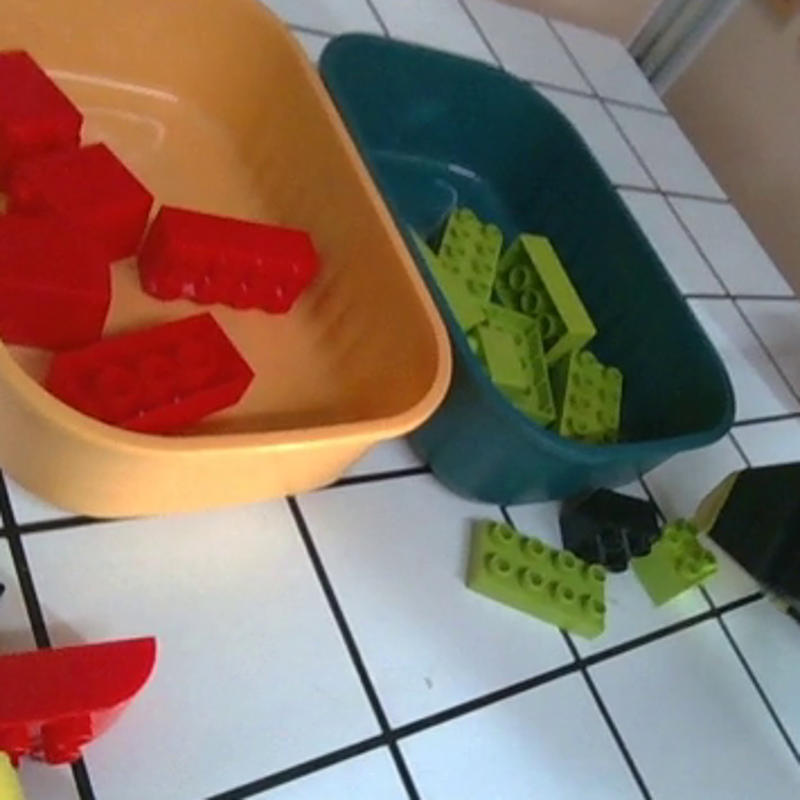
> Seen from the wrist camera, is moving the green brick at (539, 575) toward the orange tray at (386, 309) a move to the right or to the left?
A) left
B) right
A
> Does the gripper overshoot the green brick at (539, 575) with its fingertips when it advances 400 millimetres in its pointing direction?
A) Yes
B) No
A
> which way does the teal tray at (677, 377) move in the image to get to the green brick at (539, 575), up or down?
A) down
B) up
A
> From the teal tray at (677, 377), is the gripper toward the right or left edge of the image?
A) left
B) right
A
